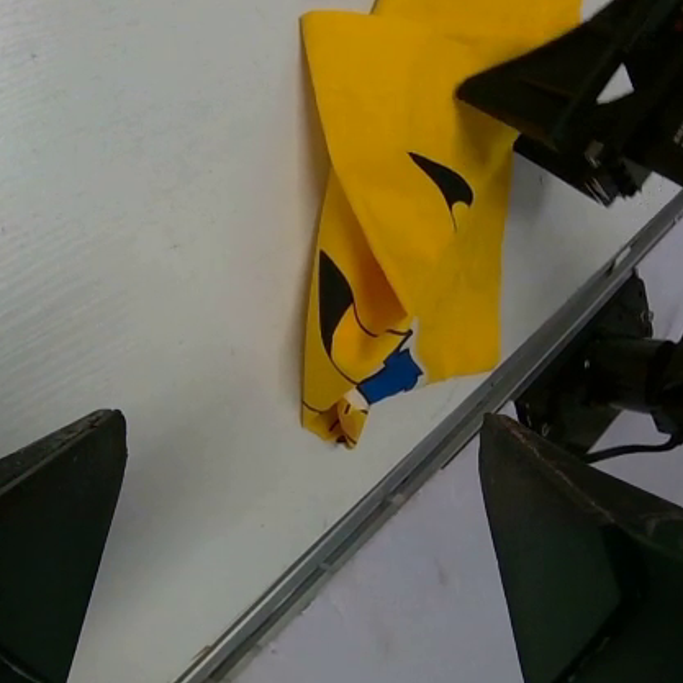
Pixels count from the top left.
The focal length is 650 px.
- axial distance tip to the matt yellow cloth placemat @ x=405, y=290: 0.157m
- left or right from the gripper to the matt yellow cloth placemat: Right
